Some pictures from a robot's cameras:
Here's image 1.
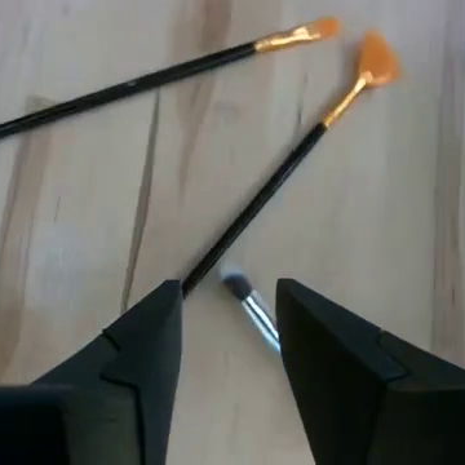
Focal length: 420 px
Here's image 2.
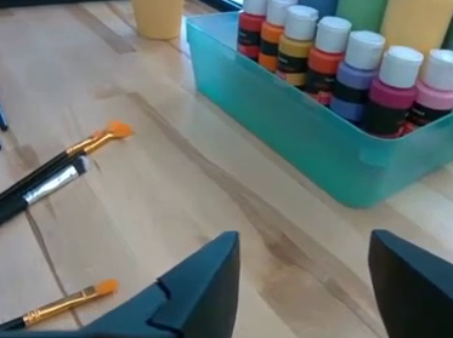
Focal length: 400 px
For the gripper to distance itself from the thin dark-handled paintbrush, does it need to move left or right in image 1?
Left.
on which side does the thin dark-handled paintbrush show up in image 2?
Left.
